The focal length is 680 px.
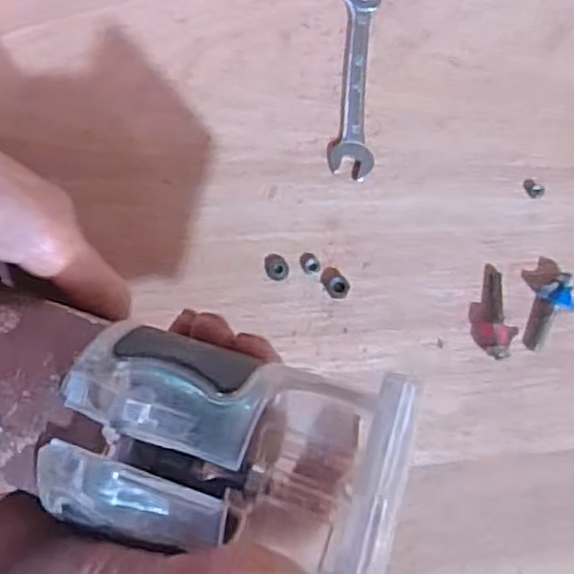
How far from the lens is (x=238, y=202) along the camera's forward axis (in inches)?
16.22

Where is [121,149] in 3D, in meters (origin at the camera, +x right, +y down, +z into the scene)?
(-0.105, -0.088, 0.413)

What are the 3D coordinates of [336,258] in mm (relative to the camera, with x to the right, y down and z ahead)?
(28, -20, 415)

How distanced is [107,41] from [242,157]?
0.118 m

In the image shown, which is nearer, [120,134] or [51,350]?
[51,350]

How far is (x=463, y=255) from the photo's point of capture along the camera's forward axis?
423 mm

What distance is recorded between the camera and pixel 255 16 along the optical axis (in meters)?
0.427

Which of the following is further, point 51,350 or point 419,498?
point 419,498

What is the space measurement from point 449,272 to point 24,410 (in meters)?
0.274

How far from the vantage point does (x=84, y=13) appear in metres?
0.416

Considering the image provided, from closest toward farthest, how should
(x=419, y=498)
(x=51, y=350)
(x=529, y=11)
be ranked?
(x=51, y=350) < (x=419, y=498) < (x=529, y=11)

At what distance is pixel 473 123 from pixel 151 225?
212mm

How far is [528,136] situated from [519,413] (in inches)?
6.62

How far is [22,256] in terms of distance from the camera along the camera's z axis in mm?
245

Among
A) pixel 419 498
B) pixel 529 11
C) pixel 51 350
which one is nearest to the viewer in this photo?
pixel 51 350

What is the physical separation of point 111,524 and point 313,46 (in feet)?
1.052

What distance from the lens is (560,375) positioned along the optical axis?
1.372 ft

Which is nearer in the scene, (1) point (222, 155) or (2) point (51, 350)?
(2) point (51, 350)

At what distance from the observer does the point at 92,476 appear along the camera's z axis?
0.667ft

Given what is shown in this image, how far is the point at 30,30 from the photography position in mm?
412

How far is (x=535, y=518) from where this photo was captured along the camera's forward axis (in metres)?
0.408

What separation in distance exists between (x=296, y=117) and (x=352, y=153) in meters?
0.042

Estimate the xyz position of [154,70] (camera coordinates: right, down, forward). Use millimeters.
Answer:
(-86, -141, 418)
